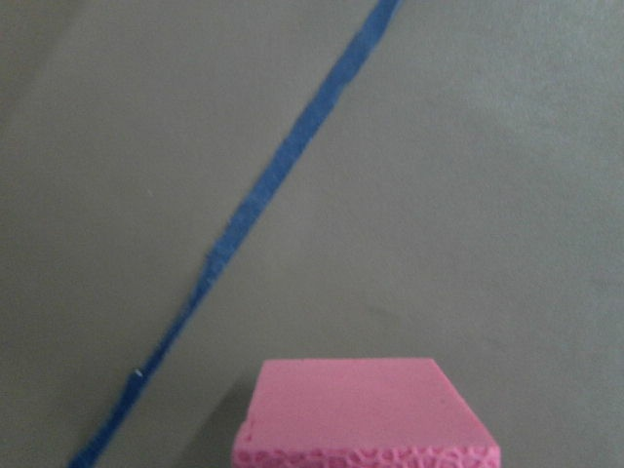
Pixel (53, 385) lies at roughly 0.199 m from the camera.
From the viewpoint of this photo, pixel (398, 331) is 0.187 m away.
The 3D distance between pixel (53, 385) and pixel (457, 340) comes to 0.177 m.
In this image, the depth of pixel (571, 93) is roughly 0.181 m.
